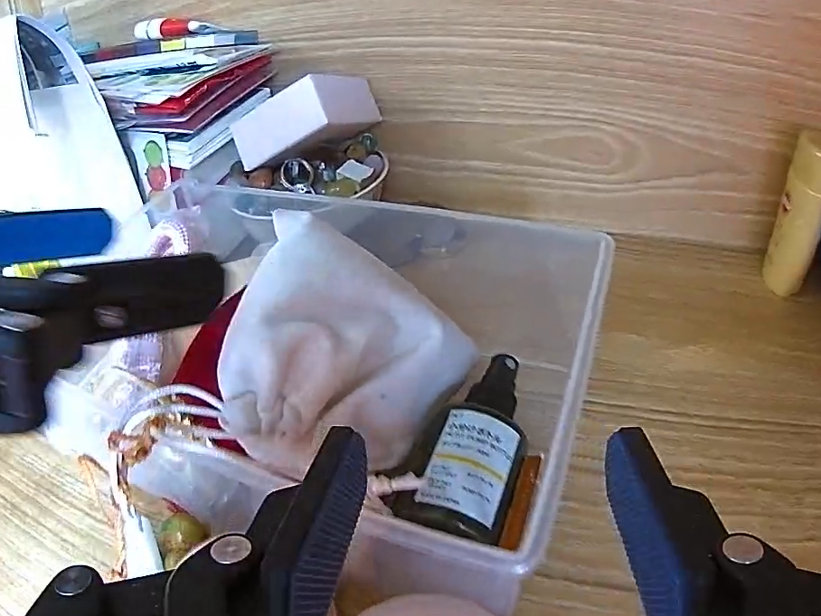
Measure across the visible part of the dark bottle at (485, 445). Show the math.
Physical span ≈ 3.7 cm
Edges: (427, 428), (522, 457)
Apparent span = √((522 − 427)² + (457 − 428)²) = 99 px
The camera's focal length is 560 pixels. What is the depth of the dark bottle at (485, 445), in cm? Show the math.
Distance = focal length × physical span ÷ apparent span = 560 × 3.7 ÷ 99 = 20.9 cm
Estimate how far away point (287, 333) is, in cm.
18.3
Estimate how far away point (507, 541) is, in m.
0.177
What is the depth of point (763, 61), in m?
0.287
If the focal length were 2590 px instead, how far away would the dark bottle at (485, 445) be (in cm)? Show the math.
Distance = focal length × physical span ÷ apparent span = 2590 × 3.7 ÷ 99 = 96.8 cm
